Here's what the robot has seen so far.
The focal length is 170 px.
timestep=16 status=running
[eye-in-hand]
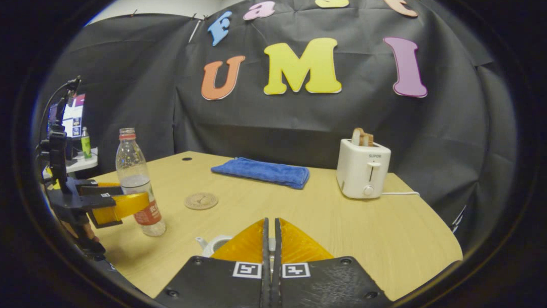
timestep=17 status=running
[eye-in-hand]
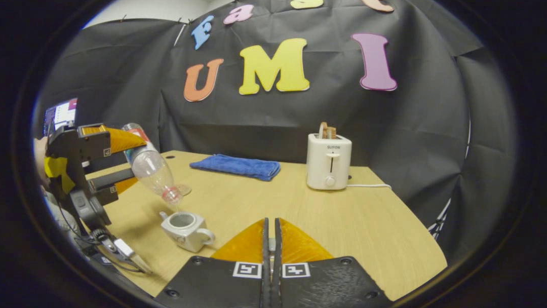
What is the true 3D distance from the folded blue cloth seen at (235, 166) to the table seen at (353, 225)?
~47.7 cm

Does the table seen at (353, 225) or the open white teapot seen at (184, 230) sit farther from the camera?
It would be the table.

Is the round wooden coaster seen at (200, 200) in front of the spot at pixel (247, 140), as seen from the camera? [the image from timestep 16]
yes

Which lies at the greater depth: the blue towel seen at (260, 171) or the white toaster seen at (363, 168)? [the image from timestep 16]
The farther one is the blue towel.

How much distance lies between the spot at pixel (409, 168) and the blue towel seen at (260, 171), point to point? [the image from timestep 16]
I get 61.4 cm.

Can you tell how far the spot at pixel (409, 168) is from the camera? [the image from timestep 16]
48.8 cm from the camera.

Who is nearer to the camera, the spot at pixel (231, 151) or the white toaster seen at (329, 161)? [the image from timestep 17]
Looks like the white toaster seen at (329, 161).

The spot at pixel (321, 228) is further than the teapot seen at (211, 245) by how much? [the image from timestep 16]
Close to 13.0 cm.

